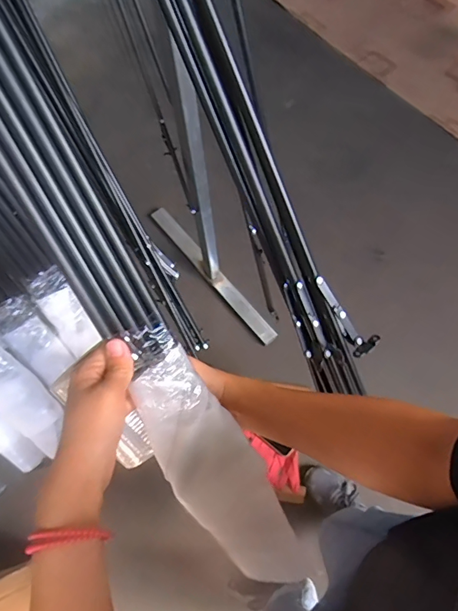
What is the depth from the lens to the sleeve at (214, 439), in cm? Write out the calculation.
Opposite edges: (124, 337), (296, 582)
Actual size across the line of sight ≈ 24.9 cm
Apparent size = √((296 − 124)² + (582 − 337)²) = 299 px
Focal length ≈ 450 px
Distance = focal length × actual size / apparent size = 450 × 24.9 / 299 = 37.5 cm
